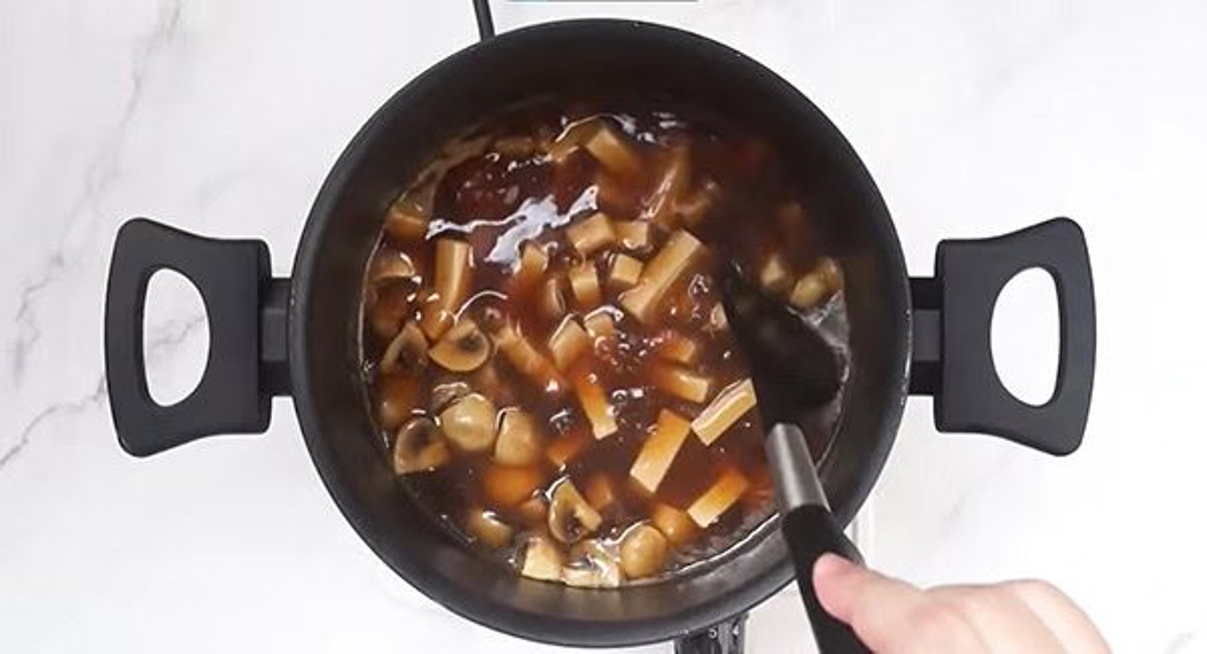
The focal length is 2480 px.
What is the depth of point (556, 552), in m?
1.001
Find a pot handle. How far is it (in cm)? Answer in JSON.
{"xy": [230, 337], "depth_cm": 94.0}
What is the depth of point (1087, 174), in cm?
106.8
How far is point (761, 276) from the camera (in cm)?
100.4
